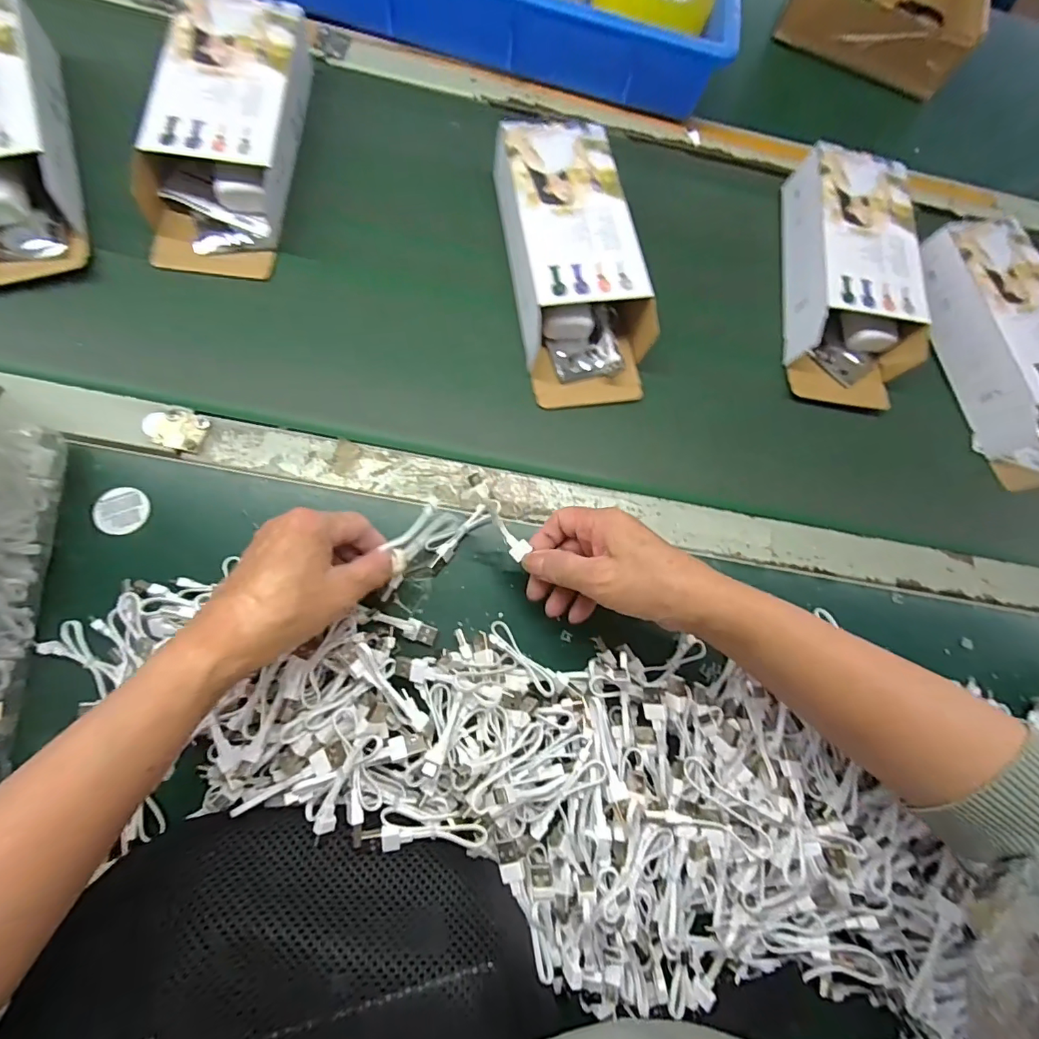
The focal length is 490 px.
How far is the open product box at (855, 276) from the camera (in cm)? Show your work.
Endpoints: (853, 150), (853, 409)
Real size ≈ 25.1 cm
Apparent size = 409 - 150 = 259 px
Distance from the camera = focal length * real size / apparent size = 490 * 25.1 / 259 = 47.5 cm
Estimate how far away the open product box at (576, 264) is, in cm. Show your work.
Endpoints: (552, 120), (604, 404)
Real size ≈ 25.8 cm
Apparent size = sqrt((604 - 552)^2 + (404 - 120)^2) = 289 px
Distance from the camera = focal length * real size / apparent size = 490 * 25.8 / 289 = 43.7 cm
